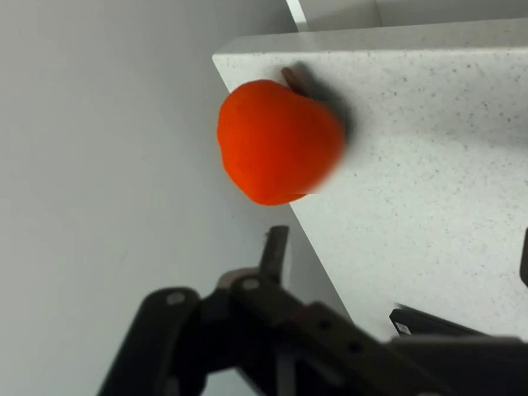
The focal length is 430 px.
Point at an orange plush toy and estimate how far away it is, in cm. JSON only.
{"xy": [281, 136], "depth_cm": 25.0}
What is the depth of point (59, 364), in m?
0.361
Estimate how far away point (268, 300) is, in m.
0.108
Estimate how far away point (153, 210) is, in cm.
39.9
